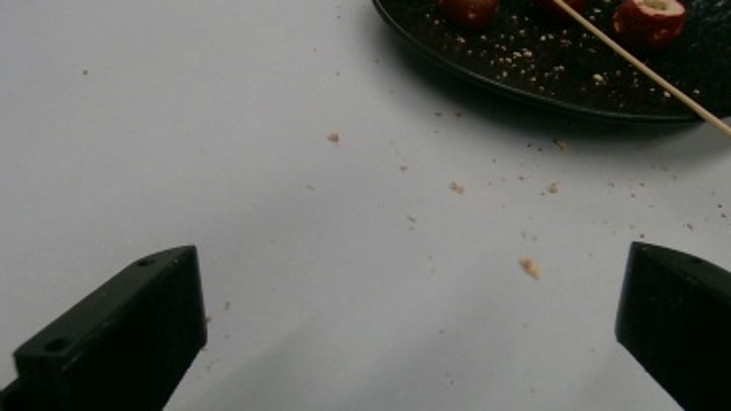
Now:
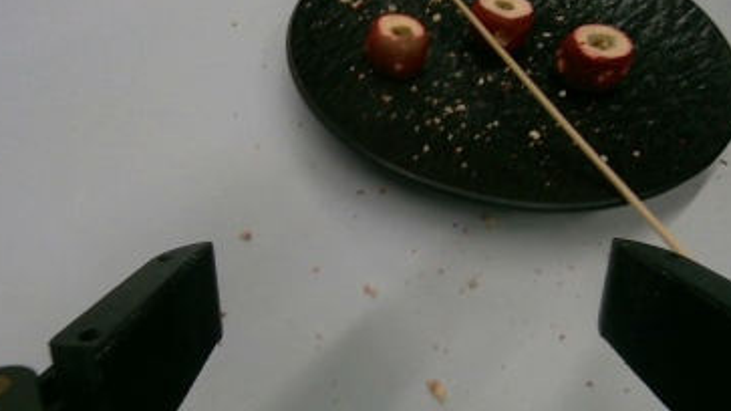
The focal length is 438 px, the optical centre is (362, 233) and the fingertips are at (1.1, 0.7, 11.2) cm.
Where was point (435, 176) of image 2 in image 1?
[520, 88]
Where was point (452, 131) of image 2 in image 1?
[523, 68]
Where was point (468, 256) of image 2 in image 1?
[545, 169]
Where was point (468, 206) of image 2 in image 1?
[540, 131]
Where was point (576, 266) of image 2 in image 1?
[647, 184]
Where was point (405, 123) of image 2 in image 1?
[481, 58]
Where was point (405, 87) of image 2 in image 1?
[476, 36]
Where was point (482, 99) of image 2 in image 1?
[545, 51]
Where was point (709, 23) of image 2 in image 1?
out of view
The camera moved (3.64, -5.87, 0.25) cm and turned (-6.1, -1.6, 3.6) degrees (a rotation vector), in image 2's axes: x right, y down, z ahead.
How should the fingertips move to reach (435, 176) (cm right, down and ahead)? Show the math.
In image 1: (520, 88)
Lens distortion: small
Corrected for the turn = (520, 88) rotated by (6.1, 1.6, -3.6) degrees = (530, 22)
Parallax in y = 22 - 176 = -154 px
Pixels from centre = 22 - 233 = -211 px
Depth = (focal length * move down - pixels from centre * move ahead) / parallax = (438 * (-5.87) - (-211) * 0.25) / (-154) = (-2571.06 - (-52.75)) / (-154) = -2518.31 / (-154) = 16.4 cm
Right of the camera = (x - centre x) * depth / focal length = (435 - 362) * 16.4 / 438 = 2.7 cm
Down from the camera = (y - centre y) * depth / focal length = (176 - 233) * 16.4 / 438 = -2.1 cm
From the fingertips = (right, down, depth) - fingertips = (2.7, -2.1, 16.4) - (1.1, 0.7, 11.2) = (1.6, -2.8, 5.2) cm
Would the fingertips close on that exact spot? no
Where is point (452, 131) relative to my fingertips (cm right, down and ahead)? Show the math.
In image 1: (523, 68)
Lens distortion: small
Corrected for the turn = (523, 68) rotated by (6.1, 1.6, -3.6) degrees = (533, -1)
Parallax in y = -1 - 131 = -132 px
Pixels from centre = -1 - 233 = -234 px
Depth = (focal length * move down - pixels from centre * move ahead) / parallax = (438 * (-5.87) - (-234) * 0.25) / (-132) = (-2571.06 - (-58.5)) / (-132) = -2512.56 / (-132) = 19.0 cm
Right of the camera = (x - centre x) * depth / focal length = (452 - 362) * 19.0 / 438 = 3.9 cm
Down from the camera = (y - centre y) * depth / focal length = (131 - 233) * 19.0 / 438 = -4.4 cm
From the fingertips = (right, down, depth) - fingertips = (3.9, -4.4, 19.0) - (1.1, 0.7, 11.2) = (2.8, -5.1, 7.8) cm
Would the fingertips close on that exact spot? no
